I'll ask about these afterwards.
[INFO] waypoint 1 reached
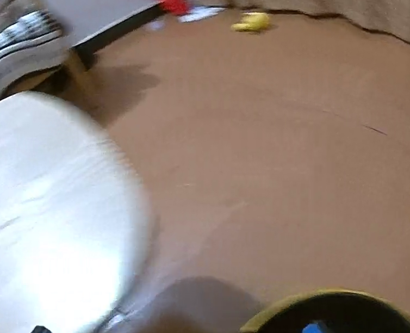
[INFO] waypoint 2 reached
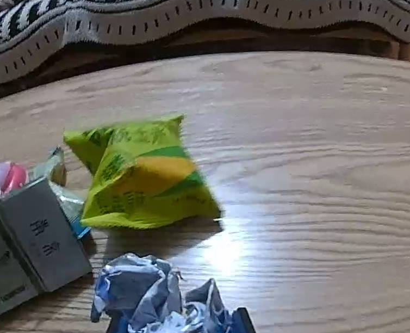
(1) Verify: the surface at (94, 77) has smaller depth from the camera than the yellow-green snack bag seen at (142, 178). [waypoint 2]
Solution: No.
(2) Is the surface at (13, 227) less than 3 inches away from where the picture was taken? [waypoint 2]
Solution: No.
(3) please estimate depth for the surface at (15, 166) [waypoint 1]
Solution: The distance between the lens and the surface at (15, 166) is 12.2 inches.
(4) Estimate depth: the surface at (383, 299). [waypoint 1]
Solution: Judging by eye, the surface at (383, 299) is 20.7 inches from the camera.
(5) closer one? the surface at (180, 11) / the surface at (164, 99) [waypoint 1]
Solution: Checking the surface at (180, 11) against the surface at (164, 99), the one with less depth is the surface at (164, 99).
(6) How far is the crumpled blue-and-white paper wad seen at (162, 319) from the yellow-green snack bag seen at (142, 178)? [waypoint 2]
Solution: The segment joining the crumpled blue-and-white paper wad seen at (162, 319) and the yellow-green snack bag seen at (142, 178) has a length of 3.0 inches.
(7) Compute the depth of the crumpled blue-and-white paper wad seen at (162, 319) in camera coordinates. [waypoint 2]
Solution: Looking through the camera, the crumpled blue-and-white paper wad seen at (162, 319) is about 4.1 inches away.
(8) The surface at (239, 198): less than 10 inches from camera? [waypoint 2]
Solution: Yes.
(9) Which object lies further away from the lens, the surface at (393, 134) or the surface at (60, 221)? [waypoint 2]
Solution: As for the surface at (393, 134) and the surface at (60, 221), the farther away is the surface at (393, 134).
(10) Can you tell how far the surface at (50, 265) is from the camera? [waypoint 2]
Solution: The surface at (50, 265) sits 6.0 inches from the camera.
